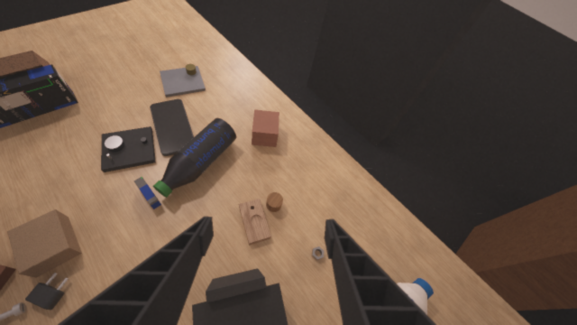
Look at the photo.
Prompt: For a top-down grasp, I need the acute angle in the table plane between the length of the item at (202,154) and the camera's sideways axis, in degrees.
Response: Approximately 58°

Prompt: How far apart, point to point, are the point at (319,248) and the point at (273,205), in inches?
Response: Approximately 4.3in

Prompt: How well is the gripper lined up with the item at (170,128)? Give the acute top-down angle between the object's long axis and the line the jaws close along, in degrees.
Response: Approximately 65°

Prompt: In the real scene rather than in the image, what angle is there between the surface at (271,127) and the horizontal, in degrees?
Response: Approximately 0°

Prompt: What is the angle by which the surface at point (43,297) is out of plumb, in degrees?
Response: Approximately 89°

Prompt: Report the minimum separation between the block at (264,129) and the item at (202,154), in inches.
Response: Approximately 1.2in

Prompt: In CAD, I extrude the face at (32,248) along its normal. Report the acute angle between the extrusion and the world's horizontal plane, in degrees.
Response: Approximately 90°

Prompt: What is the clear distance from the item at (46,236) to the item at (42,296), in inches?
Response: Approximately 0.4in

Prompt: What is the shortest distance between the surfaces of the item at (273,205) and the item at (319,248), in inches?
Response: Approximately 3.6in

